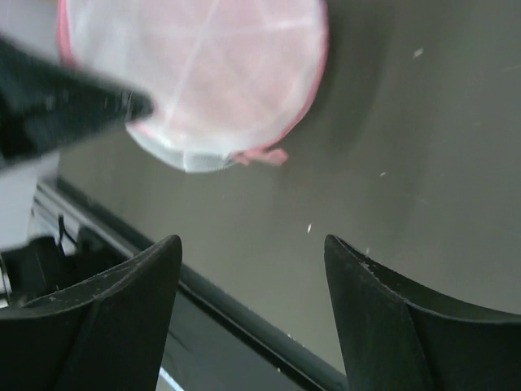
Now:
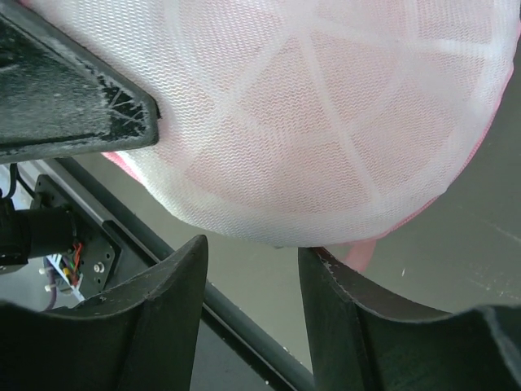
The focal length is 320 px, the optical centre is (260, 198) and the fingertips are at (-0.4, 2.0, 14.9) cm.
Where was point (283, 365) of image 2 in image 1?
[291, 353]
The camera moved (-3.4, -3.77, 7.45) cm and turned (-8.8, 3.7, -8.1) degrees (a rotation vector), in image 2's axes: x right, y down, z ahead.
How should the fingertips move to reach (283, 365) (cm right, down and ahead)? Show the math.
Match in image 1: (291, 353)
Lens distortion: small
Without the rotation = (291, 353) rotated by (8.8, -3.7, 8.1) degrees = (252, 297)
Shift in y = 297 − 365 = -68 px
Pixels from centre = 297 − 198 = 99 px
Depth = (focal length × move down − pixels from centre × move ahead) ÷ shift = (320 × (-3.77) − 99 × 7.45) ÷ (-68) = (-1206.4 − 737.55) ÷ (-68) = -1943.95 ÷ (-68) = 28.6 cm
Right of the camera = (x − centre x) × depth ÷ focal length = (283 − 260) × 28.6 ÷ 320 = 2.1 cm
Down from the camera = (y − centre y) × depth ÷ focal length = (365 − 198) × 28.6 ÷ 320 = 14.9 cm
Offset = (right, down, depth) − fingertips = (2.1, 14.9, 28.6) − (-0.4, 2.0, 14.9) = (2.5, 12.9, 13.7) cm
Between the fingers? no
